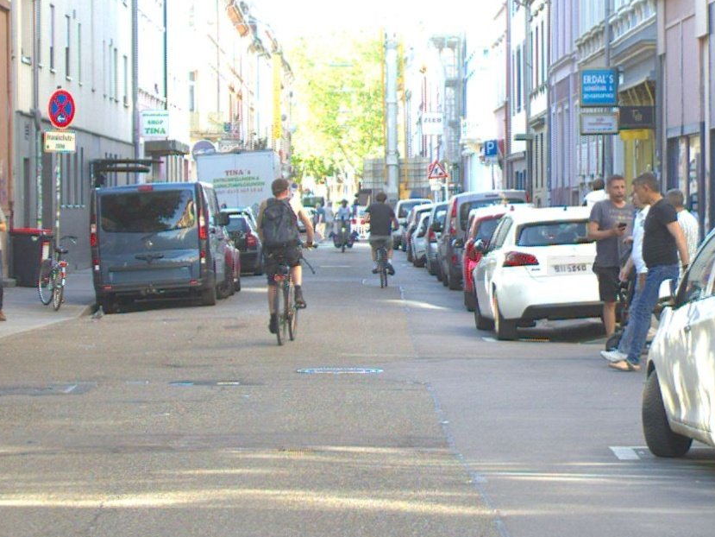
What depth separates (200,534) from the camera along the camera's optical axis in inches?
530

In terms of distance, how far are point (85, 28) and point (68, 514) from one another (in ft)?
166

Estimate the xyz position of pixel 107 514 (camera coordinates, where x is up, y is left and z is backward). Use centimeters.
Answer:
(-119, 122, -1448)

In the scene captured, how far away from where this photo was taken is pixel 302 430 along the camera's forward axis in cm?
1969

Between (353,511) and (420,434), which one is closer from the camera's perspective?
(353,511)

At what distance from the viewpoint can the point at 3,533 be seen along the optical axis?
13785 millimetres

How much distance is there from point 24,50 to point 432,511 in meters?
39.1

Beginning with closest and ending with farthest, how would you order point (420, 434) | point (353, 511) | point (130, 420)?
point (353, 511)
point (420, 434)
point (130, 420)

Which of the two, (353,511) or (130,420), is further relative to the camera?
(130,420)

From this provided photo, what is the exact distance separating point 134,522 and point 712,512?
114 inches

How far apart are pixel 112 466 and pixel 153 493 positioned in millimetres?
1744

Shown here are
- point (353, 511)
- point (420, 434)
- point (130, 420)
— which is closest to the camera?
point (353, 511)

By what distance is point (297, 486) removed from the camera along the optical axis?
1579 centimetres

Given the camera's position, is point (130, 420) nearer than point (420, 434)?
No

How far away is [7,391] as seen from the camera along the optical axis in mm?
24179

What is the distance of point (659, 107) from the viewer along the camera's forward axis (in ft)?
170

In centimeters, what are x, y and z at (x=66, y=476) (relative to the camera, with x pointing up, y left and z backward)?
(-116, 164, -1674)

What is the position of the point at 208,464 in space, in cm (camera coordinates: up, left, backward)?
(-113, 87, -1721)

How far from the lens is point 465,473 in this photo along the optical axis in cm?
1675

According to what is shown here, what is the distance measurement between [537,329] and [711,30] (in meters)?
14.6

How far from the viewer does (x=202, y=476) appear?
16362 mm

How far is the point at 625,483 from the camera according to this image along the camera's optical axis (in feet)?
52.9

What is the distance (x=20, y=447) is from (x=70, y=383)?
255 inches
